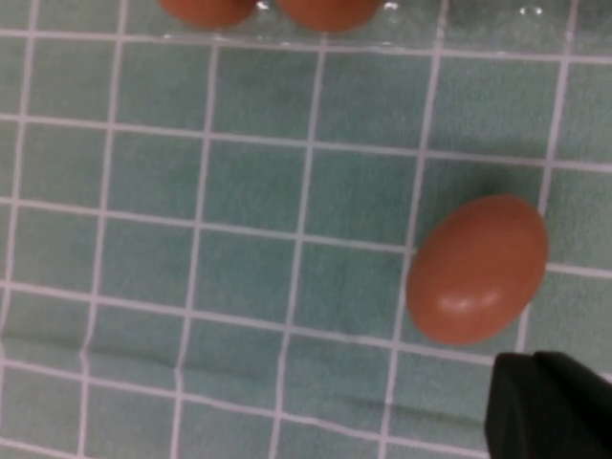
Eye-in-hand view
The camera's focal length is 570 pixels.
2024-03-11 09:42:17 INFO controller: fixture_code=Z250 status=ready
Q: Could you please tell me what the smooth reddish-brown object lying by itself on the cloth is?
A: It is an egg.
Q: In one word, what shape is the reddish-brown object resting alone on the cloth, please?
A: Oval
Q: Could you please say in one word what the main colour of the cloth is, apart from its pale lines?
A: Green
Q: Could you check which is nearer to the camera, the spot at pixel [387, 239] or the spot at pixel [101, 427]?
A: the spot at pixel [387, 239]
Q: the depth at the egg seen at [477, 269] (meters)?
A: approx. 0.216 m
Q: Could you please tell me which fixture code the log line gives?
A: The fixture code in the log line is Z250.
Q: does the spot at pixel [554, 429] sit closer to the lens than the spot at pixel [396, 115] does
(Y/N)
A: Y
